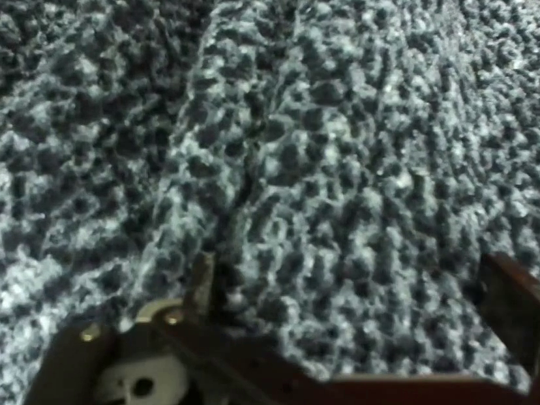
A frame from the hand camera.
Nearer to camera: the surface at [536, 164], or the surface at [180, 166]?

the surface at [180, 166]

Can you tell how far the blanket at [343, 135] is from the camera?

6.1 inches

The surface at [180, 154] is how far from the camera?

6.1 inches

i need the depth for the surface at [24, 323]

6.2 inches

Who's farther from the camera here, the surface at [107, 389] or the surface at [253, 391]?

the surface at [107, 389]

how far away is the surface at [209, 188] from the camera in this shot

6.0 inches

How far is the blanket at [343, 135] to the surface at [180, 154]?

2.1 inches

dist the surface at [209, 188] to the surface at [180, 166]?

0.5 inches

